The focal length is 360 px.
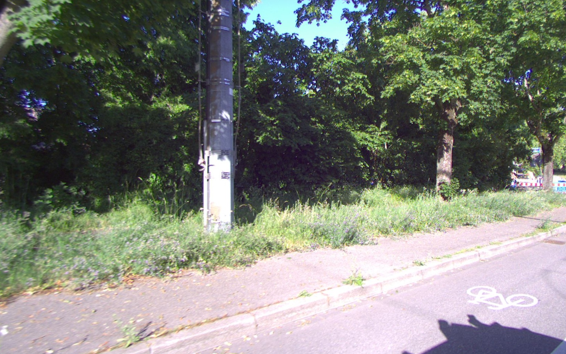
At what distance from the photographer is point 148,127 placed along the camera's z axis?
12.2 metres

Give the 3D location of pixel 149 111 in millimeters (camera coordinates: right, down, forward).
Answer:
(-4652, -2215, 12844)

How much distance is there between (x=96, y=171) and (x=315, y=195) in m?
7.71

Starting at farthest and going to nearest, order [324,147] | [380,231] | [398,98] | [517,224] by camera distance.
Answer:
[398,98] → [324,147] → [517,224] → [380,231]

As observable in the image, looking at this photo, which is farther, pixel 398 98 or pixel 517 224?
pixel 398 98

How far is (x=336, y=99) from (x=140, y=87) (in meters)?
8.26

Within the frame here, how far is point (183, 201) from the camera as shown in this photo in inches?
376

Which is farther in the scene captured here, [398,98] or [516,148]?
[516,148]

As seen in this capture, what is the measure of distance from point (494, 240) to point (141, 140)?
10238 millimetres

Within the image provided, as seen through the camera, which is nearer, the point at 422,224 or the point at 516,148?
the point at 422,224

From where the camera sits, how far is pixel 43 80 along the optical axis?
940cm

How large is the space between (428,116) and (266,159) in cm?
1029

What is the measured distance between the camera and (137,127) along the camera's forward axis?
1242cm

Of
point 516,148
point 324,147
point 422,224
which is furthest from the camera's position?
point 516,148

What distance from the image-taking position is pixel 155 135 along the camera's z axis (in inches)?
463

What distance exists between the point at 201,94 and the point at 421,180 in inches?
559

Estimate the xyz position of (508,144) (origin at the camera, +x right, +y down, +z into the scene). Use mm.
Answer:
(16018, -2225, 25182)

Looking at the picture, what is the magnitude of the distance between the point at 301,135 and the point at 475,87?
586 centimetres

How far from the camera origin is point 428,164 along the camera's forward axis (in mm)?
17873

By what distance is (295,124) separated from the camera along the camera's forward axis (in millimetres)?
11158

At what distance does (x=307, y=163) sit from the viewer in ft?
47.0

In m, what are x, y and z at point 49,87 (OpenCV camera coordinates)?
(-6.42, -2.38, 10.22)

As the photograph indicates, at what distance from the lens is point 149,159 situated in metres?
11.8
